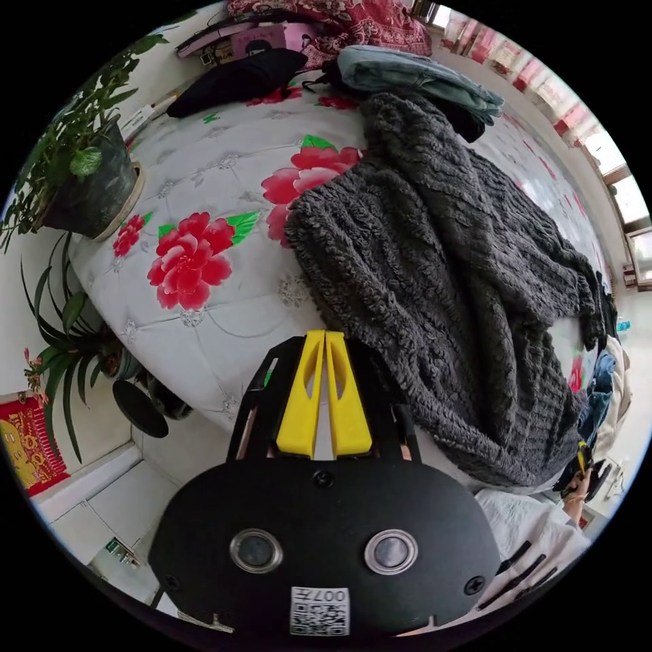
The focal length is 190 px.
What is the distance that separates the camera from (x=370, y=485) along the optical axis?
44mm

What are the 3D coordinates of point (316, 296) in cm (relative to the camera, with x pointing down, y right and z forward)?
(-3.3, -1.2, 18.0)

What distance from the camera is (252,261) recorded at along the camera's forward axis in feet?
0.591

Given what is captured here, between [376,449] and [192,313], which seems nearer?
[376,449]

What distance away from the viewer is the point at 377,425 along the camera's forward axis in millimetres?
67

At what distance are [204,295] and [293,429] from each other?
0.581ft

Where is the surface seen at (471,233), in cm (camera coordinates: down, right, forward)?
(-9.7, 14.1, 14.3)

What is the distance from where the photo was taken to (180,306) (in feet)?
0.559

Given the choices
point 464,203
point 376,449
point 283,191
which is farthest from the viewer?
point 283,191

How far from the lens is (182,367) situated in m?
0.170

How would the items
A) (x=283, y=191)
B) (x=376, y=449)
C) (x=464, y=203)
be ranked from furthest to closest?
(x=283, y=191) > (x=464, y=203) > (x=376, y=449)

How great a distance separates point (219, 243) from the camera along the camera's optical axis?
17.8 centimetres

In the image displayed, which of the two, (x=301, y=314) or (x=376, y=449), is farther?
(x=301, y=314)

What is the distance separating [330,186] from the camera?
0.513ft

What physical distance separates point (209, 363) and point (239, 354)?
0.035 m

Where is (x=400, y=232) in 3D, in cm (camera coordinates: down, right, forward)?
(-9.7, 7.0, 16.5)

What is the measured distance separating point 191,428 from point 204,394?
44.49 inches

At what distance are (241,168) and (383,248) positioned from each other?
216 mm

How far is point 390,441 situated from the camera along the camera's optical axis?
0.201ft

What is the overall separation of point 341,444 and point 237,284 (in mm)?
175

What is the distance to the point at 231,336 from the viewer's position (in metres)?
0.175

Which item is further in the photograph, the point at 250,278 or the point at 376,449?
the point at 250,278

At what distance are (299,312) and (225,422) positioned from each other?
14.2 cm
